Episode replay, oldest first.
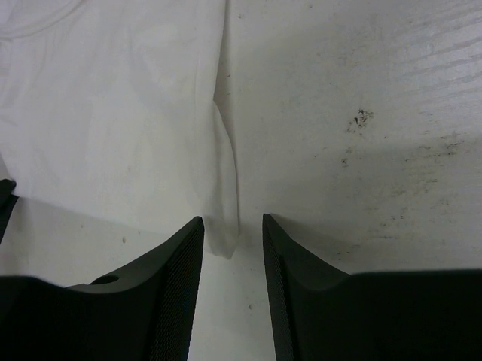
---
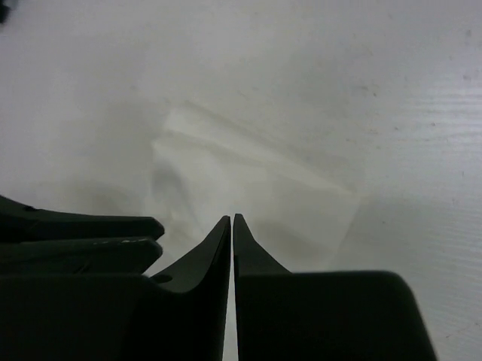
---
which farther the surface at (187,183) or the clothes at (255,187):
surface at (187,183)
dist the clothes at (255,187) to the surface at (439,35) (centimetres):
14.5
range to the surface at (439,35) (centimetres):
16.1
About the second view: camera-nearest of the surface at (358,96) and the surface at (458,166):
surface at (458,166)
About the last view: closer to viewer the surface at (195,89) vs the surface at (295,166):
surface at (295,166)
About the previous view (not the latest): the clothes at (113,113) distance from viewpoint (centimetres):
21.9
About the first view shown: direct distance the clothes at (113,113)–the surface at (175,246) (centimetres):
15.6
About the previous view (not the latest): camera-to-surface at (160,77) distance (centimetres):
18.3
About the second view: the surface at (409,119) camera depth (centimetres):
17.0
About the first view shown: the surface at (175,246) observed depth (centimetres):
10.3
